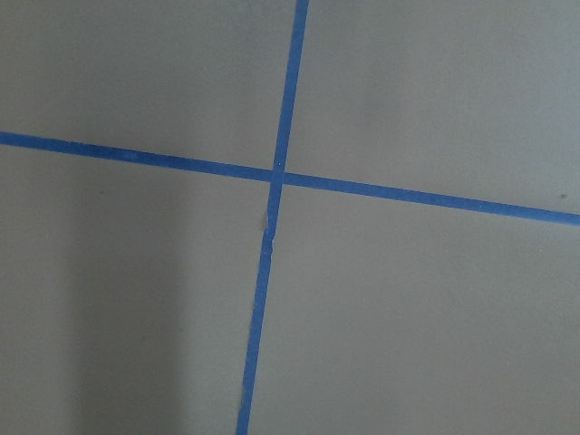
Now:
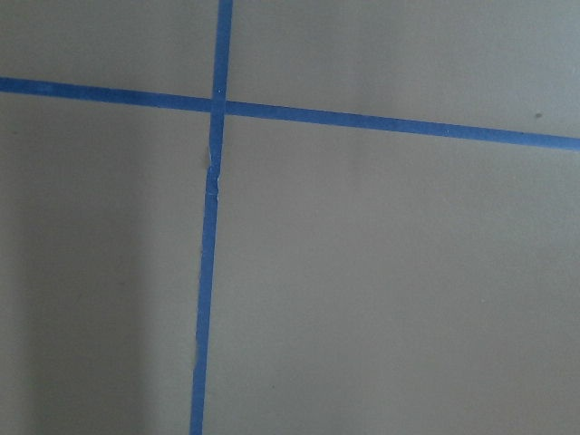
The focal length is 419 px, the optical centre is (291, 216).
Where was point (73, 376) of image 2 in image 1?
[130, 412]
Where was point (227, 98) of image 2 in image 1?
[285, 170]
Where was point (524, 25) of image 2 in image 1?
[552, 116]
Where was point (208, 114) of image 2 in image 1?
[269, 183]
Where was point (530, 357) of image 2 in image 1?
[551, 419]
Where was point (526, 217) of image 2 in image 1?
[550, 288]
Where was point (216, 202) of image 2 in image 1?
[269, 261]
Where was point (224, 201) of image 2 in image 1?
[276, 260]
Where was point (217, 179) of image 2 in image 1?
[271, 241]
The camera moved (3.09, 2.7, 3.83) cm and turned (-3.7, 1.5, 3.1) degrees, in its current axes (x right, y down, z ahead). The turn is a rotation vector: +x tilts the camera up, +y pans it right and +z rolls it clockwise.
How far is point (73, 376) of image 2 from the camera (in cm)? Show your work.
Same point in image 1: (130, 412)
Lens distortion: small
Without the rotation = (130, 412) rotated by (3.7, -1.5, -3.1) degrees = (132, 390)
Parallax in x = 132 - 73 = 59 px
Pixels from centre = 132 - 291 = -159 px
Depth = (focal length × move right - pixels from centre × move ahead) / parallax = (419 × 3.09 - (-159) × 3.83) / 59 = (1294.71 - (-608.97)) / 59 = 1903.68 / 59 = 32.3 cm
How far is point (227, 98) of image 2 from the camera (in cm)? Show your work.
Same point in image 1: (285, 170)
Lens distortion: small
Without the rotation = (285, 170) rotated by (3.7, -1.5, -3.1) degrees = (271, 143)
Parallax in y = 143 - 98 = 45 px
Pixels from centre = 143 - 216 = -73 px
Depth = (focal length × move down - pixels from centre × move ahead) / parallax = (419 × 2.7 - (-73) × 3.83) / 45 = (1131.3 - (-279.59)) / 45 = 1410.89 / 45 = 31.4 cm
